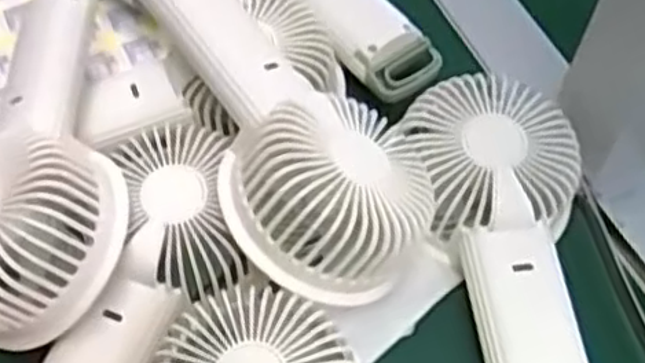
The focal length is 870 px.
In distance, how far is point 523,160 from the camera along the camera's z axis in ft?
1.256

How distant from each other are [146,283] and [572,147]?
0.632 ft

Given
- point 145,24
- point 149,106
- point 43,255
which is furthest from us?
point 145,24

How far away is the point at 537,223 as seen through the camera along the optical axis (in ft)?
1.235

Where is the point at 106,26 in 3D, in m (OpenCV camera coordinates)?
(-0.117, -0.084, 0.467)

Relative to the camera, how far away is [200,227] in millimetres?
364

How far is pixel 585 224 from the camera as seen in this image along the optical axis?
411 millimetres

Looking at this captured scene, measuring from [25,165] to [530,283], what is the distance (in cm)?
21.3

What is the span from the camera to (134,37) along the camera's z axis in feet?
1.517

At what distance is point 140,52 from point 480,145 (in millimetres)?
187

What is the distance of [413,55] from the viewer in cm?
43.6

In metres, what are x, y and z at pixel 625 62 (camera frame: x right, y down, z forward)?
(0.123, -0.049, 0.367)

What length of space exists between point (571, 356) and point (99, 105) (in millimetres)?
235

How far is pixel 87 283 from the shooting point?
33.7 centimetres

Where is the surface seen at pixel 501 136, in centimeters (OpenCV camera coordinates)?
(7.7, -1.9, 38.3)

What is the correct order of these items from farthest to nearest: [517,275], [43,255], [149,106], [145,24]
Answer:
[145,24] → [149,106] → [517,275] → [43,255]

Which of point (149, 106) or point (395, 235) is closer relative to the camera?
point (395, 235)

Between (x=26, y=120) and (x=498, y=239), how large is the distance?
20.7 centimetres

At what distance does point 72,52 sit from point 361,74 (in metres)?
0.141

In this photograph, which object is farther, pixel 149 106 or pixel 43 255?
pixel 149 106

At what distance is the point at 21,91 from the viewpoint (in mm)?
374

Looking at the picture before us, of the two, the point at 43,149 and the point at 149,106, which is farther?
the point at 149,106

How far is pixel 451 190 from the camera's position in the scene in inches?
14.84
